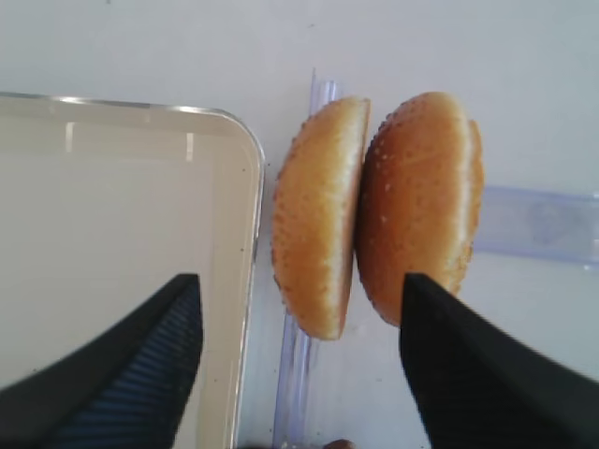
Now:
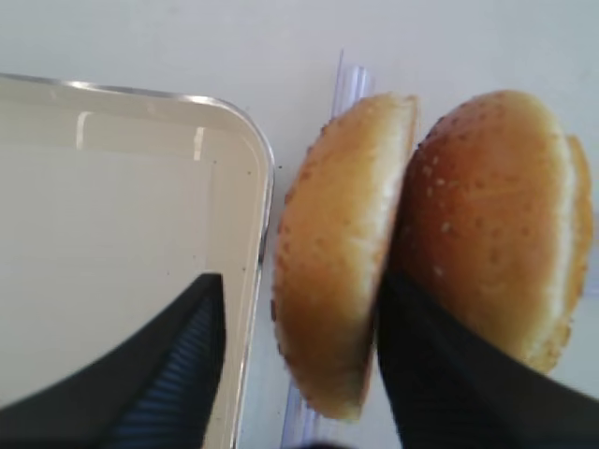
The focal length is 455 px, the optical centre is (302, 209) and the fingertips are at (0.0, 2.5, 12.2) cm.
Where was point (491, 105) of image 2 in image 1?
[419, 101]
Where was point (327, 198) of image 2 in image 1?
[308, 168]
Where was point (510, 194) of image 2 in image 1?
[427, 159]
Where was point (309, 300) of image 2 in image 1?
[300, 239]
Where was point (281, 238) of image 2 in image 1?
[277, 202]
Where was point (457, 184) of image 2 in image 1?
[395, 157]
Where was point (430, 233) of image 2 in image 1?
[378, 193]
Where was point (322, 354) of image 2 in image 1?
[310, 276]
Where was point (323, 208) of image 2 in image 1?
[305, 173]
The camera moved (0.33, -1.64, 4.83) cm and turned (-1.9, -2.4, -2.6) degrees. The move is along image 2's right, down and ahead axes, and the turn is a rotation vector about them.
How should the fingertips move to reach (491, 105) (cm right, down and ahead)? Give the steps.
Same point in image 1: (419, 101)
Lens distortion: small
Without the rotation = (419, 101) rotated by (1.9, 2.4, 2.6) degrees = (446, 90)
Shift in x = 446 - 491 = -45 px
Pixels from centre = 446 - 302 = 144 px
Depth = (focal length * move right - pixels from centre * move ahead) / shift = (455 * 0.33 - 144 * 4.83) / (-45) = (150.15 - 695.52) / (-45) = -545.37 / (-45) = 12.1 cm
Right of the camera = (x - centre x) * depth / focal length = (491 - 302) * 12.1 / 455 = 5.0 cm
Down from the camera = (y - centre y) * depth / focal length = (105 - 209) * 12.1 / 455 = -2.8 cm
Offset = (right, down, depth) - fingertips = (5.0, -2.8, 12.1) - (0.0, 2.5, 12.2) = (5.0, -5.3, -0.1) cm
Between the fingers? no
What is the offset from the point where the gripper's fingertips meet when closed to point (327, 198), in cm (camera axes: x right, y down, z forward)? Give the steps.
Same point in image 1: (308, 168)
Lens distortion: small
Without the rotation = (308, 168) rotated by (1.9, 2.4, 2.6) degrees = (329, 153)
Shift in y = 153 - 198 = -45 px
Pixels from centre = 153 - 209 = -56 px
Depth = (focal length * move down - pixels from centre * move ahead) / shift = (455 * (-1.64) - (-56) * 4.83) / (-45) = (-746.2 - (-270.48)) / (-45) = -475.72 / (-45) = 10.6 cm
Right of the camera = (x - centre x) * depth / focal length = (327 - 302) * 10.6 / 455 = 0.6 cm
Down from the camera = (y - centre y) * depth / focal length = (198 - 209) * 10.6 / 455 = -0.3 cm
Offset = (right, down, depth) - fingertips = (0.6, -0.3, 10.6) - (0.0, 2.5, 12.2) = (0.6, -2.8, -1.6) cm
Between the fingers? no
